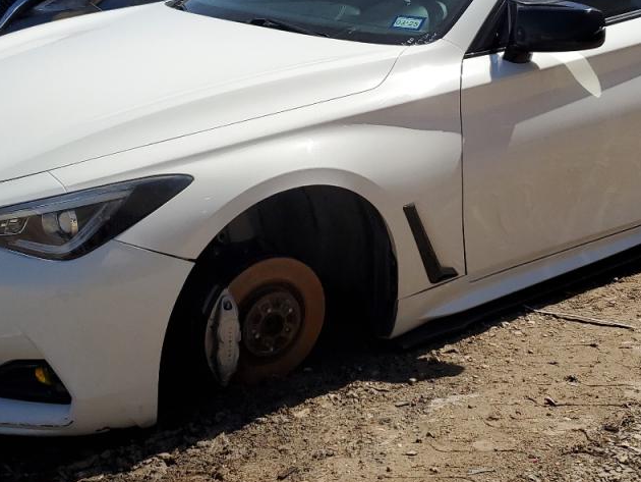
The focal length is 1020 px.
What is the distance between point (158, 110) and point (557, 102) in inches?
54.9

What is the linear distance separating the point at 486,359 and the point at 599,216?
0.74m

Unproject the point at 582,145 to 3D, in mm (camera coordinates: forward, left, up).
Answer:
(3530, -911, 333)

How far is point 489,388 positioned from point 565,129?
926mm

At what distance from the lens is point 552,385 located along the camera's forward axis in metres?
3.22

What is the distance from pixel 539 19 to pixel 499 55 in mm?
185

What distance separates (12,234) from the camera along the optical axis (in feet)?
8.52

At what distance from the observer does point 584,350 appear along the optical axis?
3457mm

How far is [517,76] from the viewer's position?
132 inches

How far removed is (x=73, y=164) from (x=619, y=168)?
201 cm

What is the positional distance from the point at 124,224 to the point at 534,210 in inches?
59.2

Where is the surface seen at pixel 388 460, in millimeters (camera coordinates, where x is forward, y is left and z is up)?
(2824, -184, -587)

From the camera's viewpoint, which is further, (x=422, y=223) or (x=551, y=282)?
(x=551, y=282)

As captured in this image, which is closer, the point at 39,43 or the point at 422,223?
the point at 422,223

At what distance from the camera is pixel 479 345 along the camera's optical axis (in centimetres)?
350

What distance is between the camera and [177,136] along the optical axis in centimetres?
278

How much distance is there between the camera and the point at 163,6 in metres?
4.20

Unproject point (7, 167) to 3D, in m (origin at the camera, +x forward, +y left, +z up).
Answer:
(2.69, 0.82, 0.19)

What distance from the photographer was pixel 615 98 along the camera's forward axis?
3.61m

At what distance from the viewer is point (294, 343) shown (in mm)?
3140
